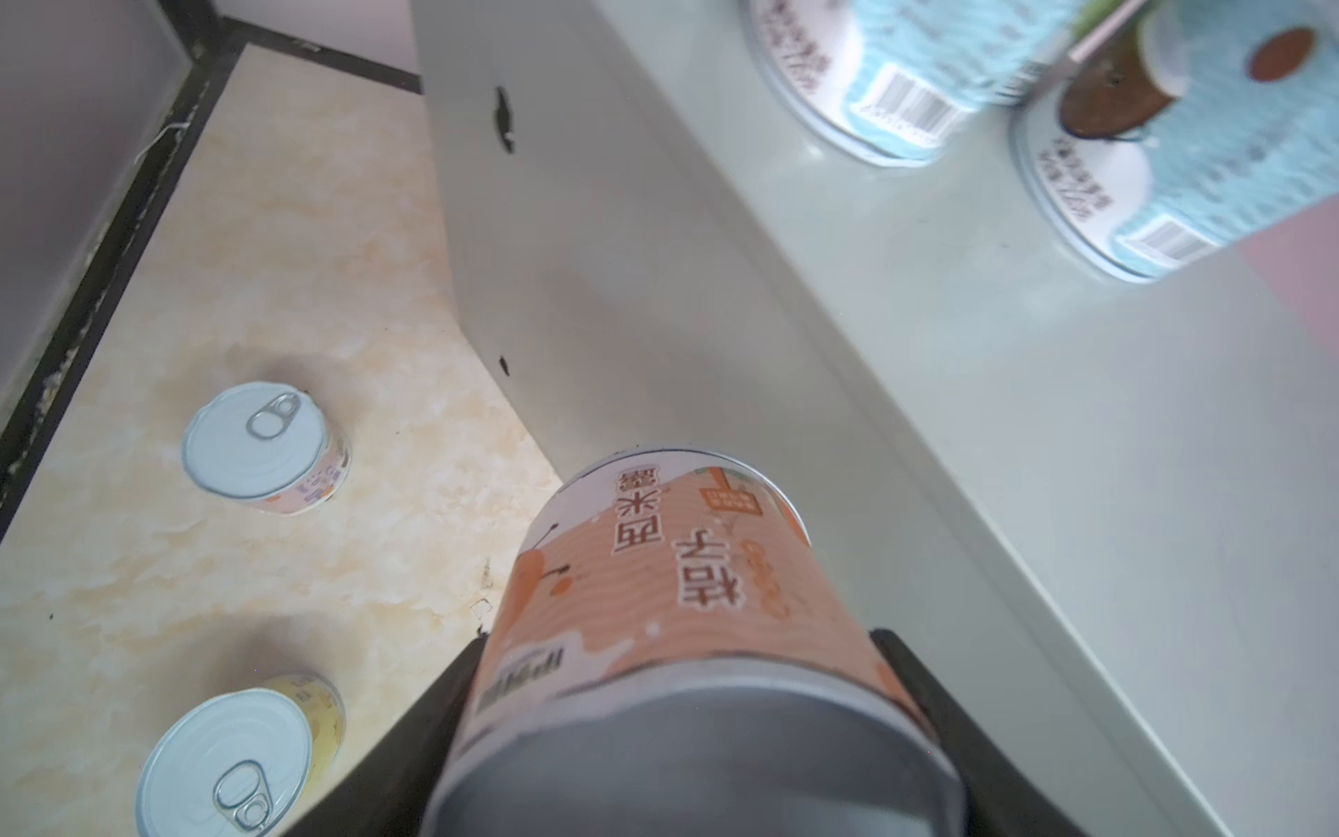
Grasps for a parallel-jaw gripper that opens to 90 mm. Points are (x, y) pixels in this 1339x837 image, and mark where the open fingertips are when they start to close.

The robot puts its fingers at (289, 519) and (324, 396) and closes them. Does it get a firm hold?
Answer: Yes

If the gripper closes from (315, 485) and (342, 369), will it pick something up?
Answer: No

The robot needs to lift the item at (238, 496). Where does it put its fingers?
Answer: [[219, 510], [328, 400]]

